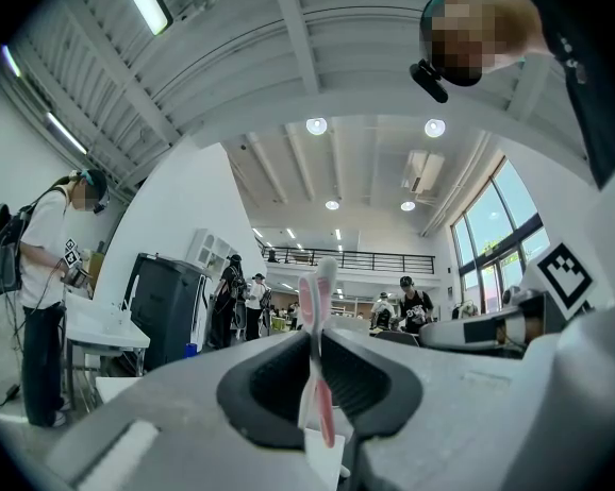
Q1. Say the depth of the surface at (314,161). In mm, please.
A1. 5499 mm.

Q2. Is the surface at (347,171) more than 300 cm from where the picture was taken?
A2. Yes.

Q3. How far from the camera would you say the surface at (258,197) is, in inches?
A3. 300.4 in.

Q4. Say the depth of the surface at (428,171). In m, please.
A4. 3.811 m.

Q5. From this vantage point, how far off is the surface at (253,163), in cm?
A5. 574.9 cm.

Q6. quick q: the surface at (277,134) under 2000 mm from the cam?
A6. No.

